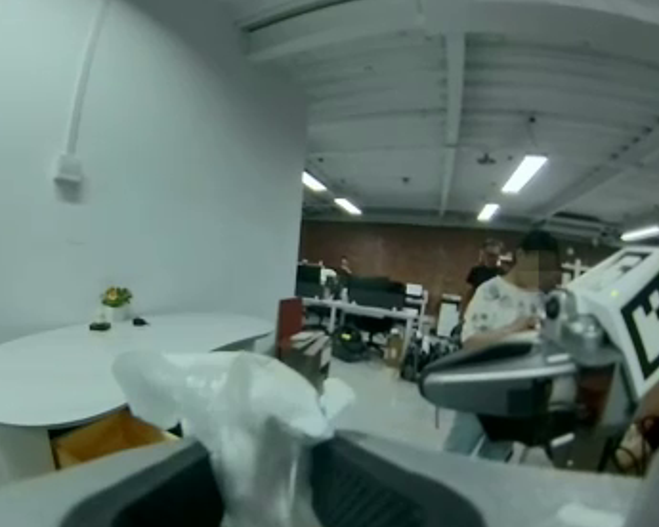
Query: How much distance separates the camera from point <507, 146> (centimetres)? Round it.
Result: Approximately 306 cm
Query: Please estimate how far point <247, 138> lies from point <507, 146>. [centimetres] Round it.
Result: Approximately 289 cm
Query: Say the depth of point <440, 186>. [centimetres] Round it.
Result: Approximately 473 cm
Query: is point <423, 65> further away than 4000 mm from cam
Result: No
